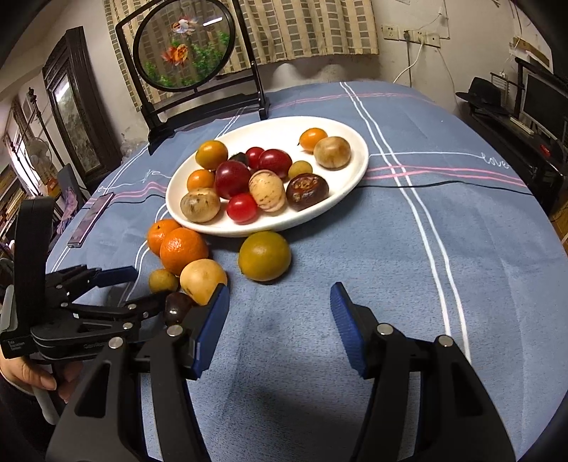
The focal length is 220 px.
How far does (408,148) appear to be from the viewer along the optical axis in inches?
9.68

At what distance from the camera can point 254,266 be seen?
15.6 cm

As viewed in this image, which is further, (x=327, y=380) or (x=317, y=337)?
(x=317, y=337)

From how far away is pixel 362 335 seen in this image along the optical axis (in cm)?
7.4

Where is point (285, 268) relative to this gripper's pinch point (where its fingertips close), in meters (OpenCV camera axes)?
(0.003, -0.009, 0.035)

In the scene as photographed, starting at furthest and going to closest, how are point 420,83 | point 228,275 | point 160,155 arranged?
point 420,83
point 160,155
point 228,275

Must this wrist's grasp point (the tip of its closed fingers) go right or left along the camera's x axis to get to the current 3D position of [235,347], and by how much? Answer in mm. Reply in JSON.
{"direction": "left", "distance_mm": 34}

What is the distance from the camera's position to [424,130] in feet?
0.887

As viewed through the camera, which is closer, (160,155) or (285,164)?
(285,164)

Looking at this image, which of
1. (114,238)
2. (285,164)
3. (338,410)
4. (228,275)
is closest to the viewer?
(338,410)

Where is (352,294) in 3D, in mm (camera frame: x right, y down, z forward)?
(52, 45, 147)

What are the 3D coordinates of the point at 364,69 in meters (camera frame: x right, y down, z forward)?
(0.424, -0.830, 0.827)

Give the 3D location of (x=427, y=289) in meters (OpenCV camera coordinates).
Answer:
(0.108, 0.042, 0.131)

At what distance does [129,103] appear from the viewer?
3.427 ft

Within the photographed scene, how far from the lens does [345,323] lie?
0.091m

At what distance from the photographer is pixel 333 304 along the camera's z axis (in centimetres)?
11.3

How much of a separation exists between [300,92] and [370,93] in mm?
207

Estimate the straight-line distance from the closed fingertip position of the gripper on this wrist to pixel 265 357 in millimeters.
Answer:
50

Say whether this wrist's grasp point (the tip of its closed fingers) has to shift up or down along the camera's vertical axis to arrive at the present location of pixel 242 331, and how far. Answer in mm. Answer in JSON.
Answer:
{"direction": "down", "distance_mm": 36}

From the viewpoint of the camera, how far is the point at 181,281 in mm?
160

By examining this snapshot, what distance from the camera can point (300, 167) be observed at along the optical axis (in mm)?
226

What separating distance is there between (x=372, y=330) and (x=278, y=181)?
0.157 meters

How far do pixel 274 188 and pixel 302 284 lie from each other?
3.52 inches

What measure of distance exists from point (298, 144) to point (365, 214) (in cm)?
17.0

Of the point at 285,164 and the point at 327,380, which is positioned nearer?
the point at 327,380

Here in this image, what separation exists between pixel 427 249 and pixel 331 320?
0.100 m
